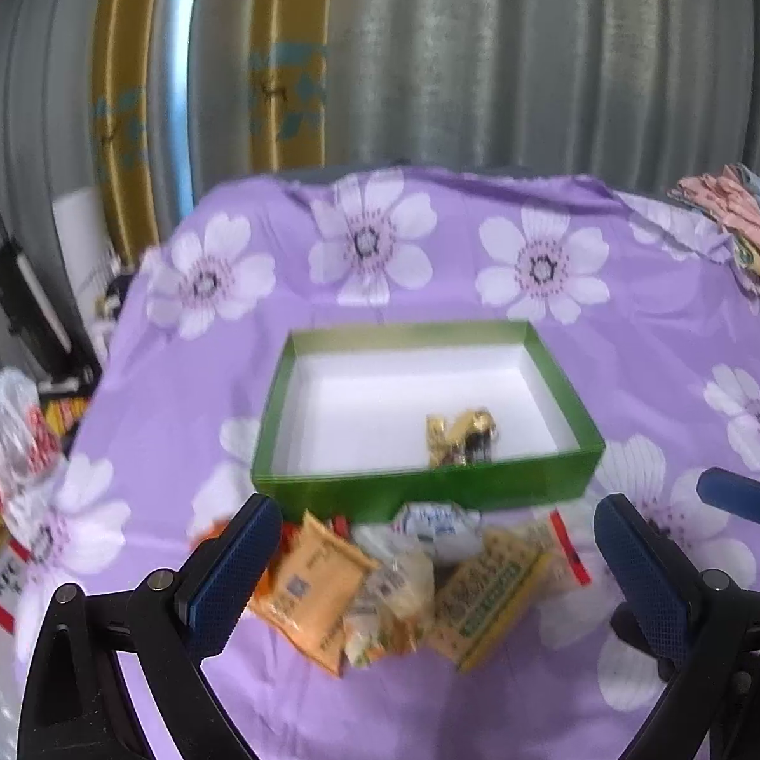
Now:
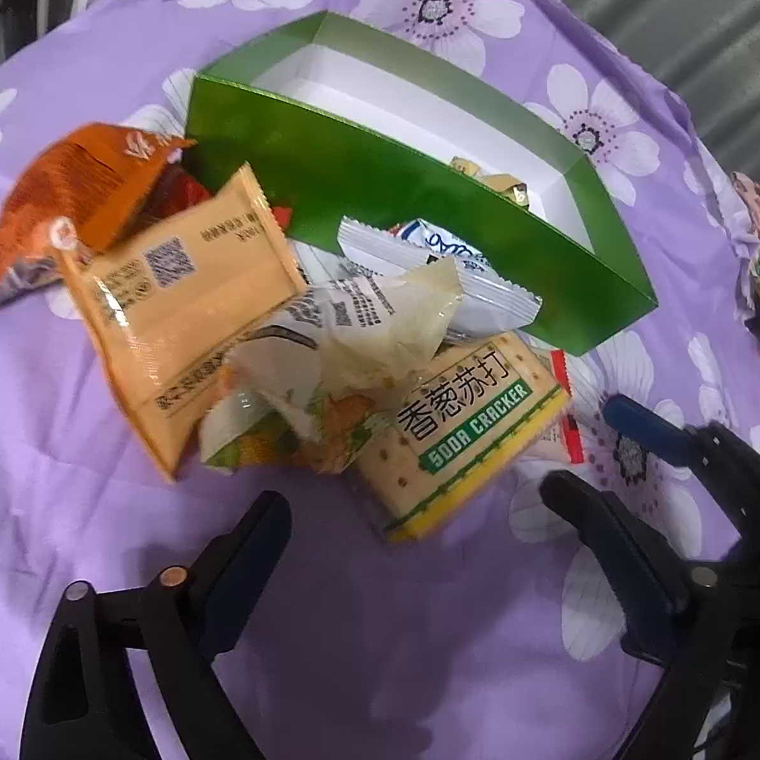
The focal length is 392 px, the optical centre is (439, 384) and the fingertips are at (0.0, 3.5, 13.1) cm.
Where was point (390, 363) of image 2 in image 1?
[414, 601]
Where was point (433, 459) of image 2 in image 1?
[467, 628]
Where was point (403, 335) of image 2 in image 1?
[415, 586]
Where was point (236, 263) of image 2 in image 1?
[329, 572]
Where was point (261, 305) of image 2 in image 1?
[351, 586]
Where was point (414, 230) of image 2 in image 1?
[408, 518]
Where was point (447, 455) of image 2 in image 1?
[474, 624]
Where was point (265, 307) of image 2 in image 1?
[353, 586]
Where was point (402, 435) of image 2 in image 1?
[448, 621]
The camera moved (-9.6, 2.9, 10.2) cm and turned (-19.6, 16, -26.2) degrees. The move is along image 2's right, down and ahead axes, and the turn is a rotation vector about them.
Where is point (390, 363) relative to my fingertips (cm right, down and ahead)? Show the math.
Same point in image 1: (414, 601)
Lens distortion: too large to triangulate
Estimated depth ≈ 11.1 cm
Right of the camera = (x − centre x) × depth / focal length = (390 − 439) × 11.1 / 392 = -1.4 cm
Down from the camera = (y − centre y) × depth / focal length = (363 − 384) × 11.1 / 392 = -0.6 cm
Offset = (right, down, depth) − fingertips = (-1.4, -0.6, 11.1) − (0.0, 3.5, 13.1) = (-1.4, -4.1, -2.0) cm
Is that point where the fingertips would close? no
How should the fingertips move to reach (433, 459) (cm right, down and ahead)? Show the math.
Same point in image 1: (467, 628)
Lens distortion: too large to triangulate
Estimated depth ≈ 13.9 cm
Right of the camera = (x − centre x) × depth / focal length = (433 − 439) × 13.9 / 392 = -0.2 cm
Down from the camera = (y − centre y) × depth / focal length = (459 − 384) × 13.9 / 392 = 2.7 cm
Offset = (right, down, depth) − fingertips = (-0.2, 2.7, 13.9) − (0.0, 3.5, 13.1) = (-0.2, -0.8, 0.8) cm
Is that point where the fingertips would close? maybe
